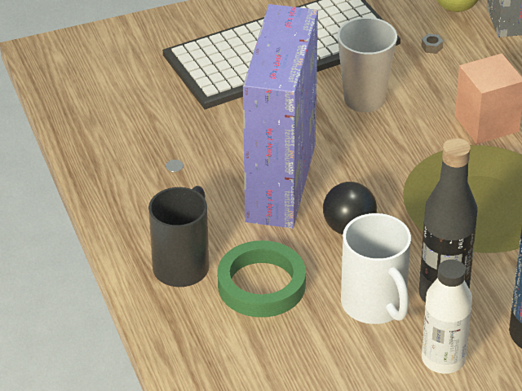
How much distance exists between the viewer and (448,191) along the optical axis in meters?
2.095

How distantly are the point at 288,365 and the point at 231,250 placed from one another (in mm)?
179

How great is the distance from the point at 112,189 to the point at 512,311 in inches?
21.33

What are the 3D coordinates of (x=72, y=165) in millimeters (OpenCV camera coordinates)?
(-242, -38, 2394)

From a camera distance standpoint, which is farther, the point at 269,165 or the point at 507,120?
the point at 507,120

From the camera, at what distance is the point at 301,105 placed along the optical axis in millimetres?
2229

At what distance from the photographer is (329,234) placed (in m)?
2.299

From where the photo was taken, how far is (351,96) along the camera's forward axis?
2454 millimetres

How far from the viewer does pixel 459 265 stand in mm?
2054

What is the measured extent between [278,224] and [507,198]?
0.957 feet

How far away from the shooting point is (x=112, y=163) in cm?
239.7

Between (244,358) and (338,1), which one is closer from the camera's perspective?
(244,358)

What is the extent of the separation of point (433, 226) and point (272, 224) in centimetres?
26.0

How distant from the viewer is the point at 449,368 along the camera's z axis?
212.6 cm

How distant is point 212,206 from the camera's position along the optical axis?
2337 millimetres

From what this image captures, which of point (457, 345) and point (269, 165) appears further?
point (269, 165)

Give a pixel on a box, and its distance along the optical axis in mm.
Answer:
(280, 115), 2184 mm

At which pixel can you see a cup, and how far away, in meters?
(365, 62), 2.397 meters

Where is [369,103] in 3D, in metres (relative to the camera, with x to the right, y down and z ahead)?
(0.144, -0.122, 2.455)
